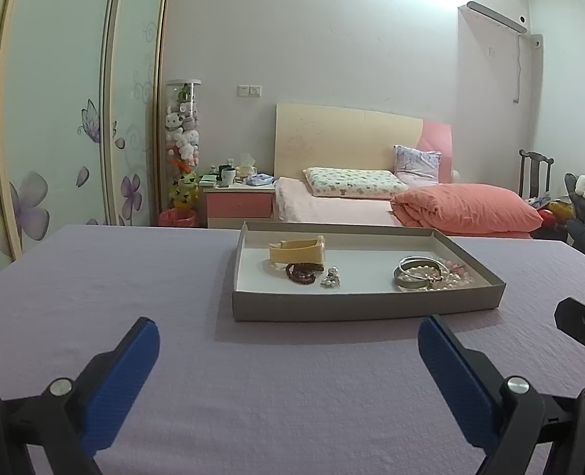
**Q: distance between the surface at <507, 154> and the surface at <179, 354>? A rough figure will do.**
332 centimetres

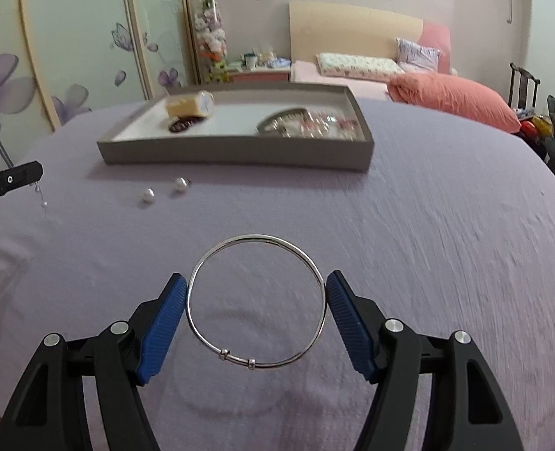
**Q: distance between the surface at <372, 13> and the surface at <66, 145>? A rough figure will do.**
226 centimetres

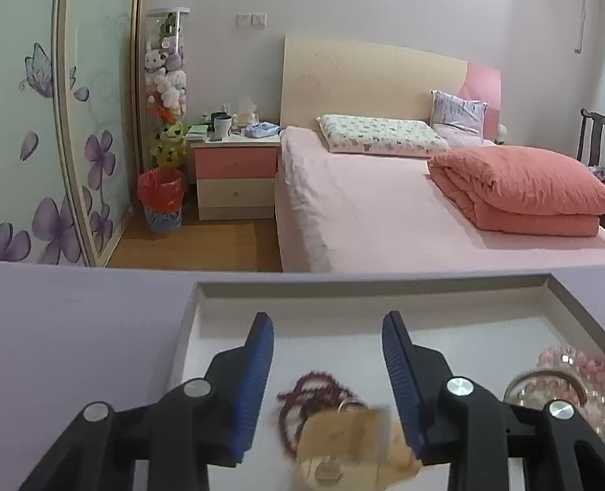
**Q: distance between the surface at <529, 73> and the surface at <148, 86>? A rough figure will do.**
257 centimetres

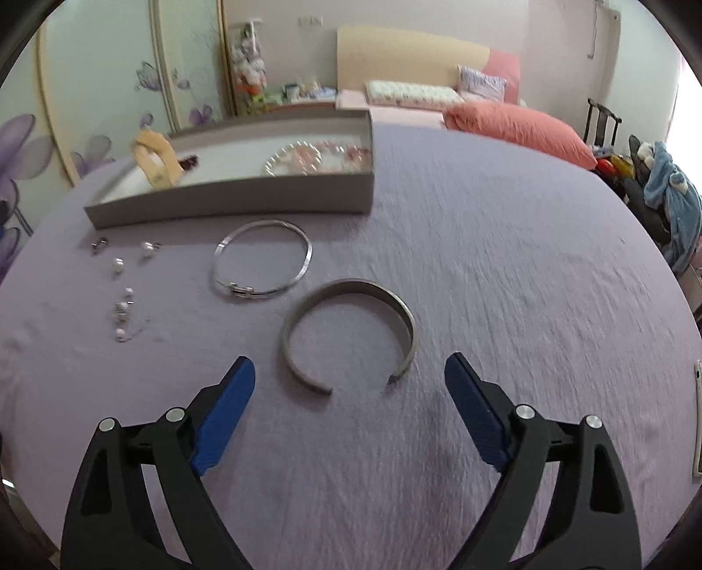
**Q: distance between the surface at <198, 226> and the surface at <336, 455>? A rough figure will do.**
20 centimetres

